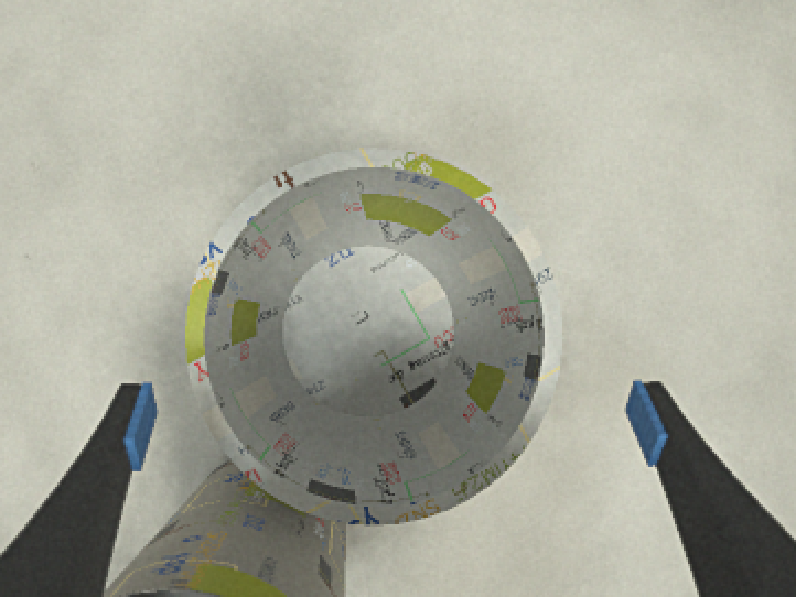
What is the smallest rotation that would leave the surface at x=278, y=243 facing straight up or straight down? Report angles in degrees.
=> 79
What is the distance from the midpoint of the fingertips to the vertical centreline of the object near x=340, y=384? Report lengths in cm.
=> 1
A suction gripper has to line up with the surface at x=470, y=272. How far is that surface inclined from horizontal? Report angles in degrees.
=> 76
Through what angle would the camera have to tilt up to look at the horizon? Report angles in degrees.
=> 86
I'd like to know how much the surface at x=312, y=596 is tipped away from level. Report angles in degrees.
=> 90
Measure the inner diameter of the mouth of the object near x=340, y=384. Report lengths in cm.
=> 8
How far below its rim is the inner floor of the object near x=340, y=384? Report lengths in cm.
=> 7
